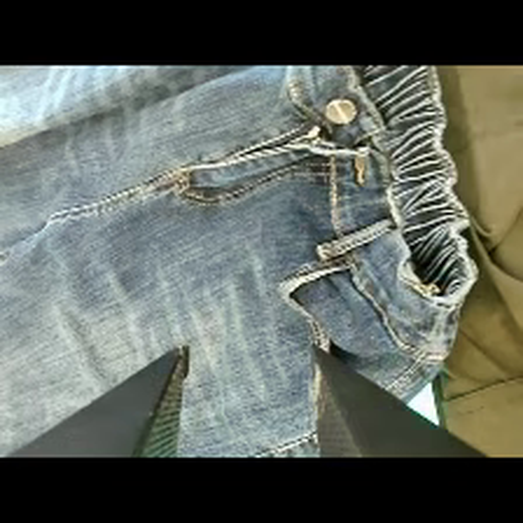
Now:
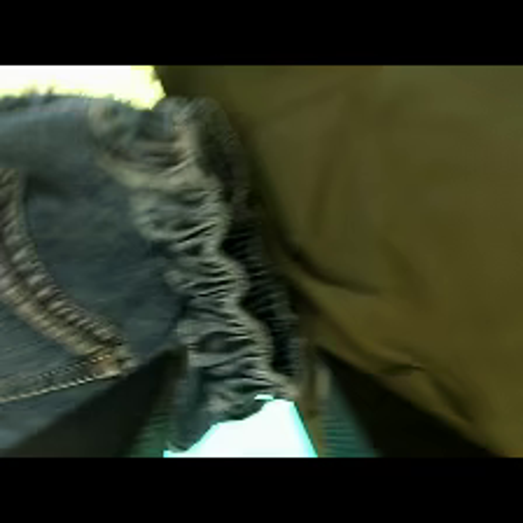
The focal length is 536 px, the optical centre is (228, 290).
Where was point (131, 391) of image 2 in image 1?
on the gripper
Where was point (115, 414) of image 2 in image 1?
on the gripper
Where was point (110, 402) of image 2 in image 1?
on the gripper
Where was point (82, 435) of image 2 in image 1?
on the gripper
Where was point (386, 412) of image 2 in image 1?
on the gripper
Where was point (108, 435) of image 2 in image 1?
on the gripper
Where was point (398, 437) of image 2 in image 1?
on the gripper
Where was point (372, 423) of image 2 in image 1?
on the gripper
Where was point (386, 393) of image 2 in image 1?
on the gripper
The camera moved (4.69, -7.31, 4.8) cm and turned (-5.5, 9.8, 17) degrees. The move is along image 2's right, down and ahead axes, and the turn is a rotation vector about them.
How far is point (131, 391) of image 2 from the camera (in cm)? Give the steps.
Same point in image 1: it moves with the camera, so can't triangulate
Depth by eye ≈ 13.0 cm
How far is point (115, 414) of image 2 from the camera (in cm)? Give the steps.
Same point in image 1: it moves with the camera, so can't triangulate
Depth by eye ≈ 11.7 cm
